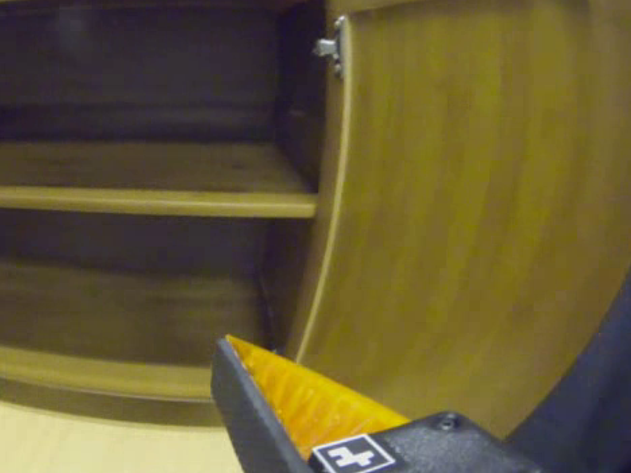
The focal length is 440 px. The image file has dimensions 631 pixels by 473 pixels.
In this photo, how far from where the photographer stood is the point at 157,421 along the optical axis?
54.0cm

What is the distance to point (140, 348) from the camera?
545 mm

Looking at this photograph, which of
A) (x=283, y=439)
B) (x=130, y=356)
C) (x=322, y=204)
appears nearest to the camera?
(x=283, y=439)

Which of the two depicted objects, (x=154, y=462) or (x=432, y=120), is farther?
(x=154, y=462)

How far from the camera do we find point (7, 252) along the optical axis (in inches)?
26.40

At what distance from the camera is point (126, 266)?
0.747 m

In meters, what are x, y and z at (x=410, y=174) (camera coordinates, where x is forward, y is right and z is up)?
(0.262, 0.061, 0.039)

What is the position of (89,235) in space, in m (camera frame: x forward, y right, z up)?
(0.703, -0.406, -0.003)

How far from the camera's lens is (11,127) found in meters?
0.560

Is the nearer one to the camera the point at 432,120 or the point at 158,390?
the point at 432,120

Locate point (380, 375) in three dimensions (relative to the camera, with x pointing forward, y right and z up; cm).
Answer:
(29.2, 5.5, -10.7)

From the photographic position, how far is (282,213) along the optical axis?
1.252ft

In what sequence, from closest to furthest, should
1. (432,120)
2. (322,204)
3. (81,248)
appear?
(432,120), (322,204), (81,248)

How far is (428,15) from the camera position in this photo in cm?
20.9

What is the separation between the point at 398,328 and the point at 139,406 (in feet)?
1.506

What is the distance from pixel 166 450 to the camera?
0.495 meters

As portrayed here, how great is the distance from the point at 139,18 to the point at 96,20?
7.2 centimetres

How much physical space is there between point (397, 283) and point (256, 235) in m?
0.531

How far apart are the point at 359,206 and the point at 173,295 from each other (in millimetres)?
468

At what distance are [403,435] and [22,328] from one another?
61.1 centimetres

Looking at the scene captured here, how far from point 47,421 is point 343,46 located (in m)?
0.622

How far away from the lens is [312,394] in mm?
123
